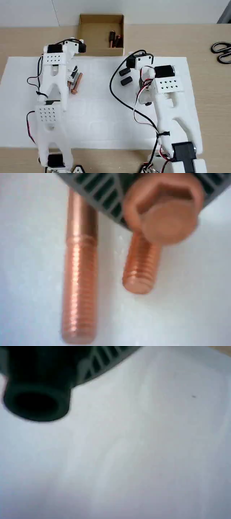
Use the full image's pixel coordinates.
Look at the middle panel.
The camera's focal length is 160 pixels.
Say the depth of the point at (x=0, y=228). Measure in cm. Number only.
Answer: 11.6
